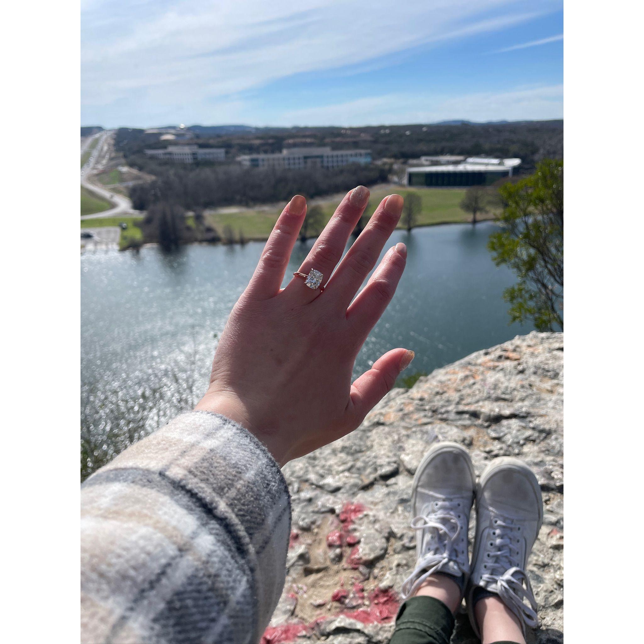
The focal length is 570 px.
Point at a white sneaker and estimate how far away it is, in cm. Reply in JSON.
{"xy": [506, 538], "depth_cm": 71.3}
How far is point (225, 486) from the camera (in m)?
0.392
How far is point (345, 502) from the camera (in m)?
0.850
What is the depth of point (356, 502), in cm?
84.8
